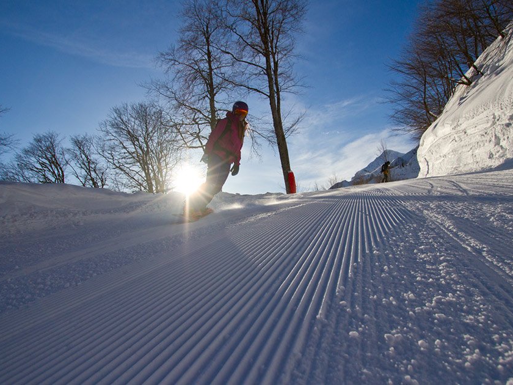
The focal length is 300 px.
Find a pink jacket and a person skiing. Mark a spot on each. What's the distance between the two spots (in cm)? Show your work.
Pink jacket: at (227, 139), depth: about 369.5 cm
Person skiing: at (220, 158), depth: about 372.1 cm
Gap across the image: about 25.6 cm
Depth gap = 372.1 - 369.5 = 2.6 cm
Total distance = sqrt(gap across the image^2 + depth gap^2) = sqrt(25.6^2 + 2.6^2) = 25.7 cm
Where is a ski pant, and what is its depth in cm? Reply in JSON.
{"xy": [210, 183], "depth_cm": 378.0}
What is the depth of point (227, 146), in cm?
368.6
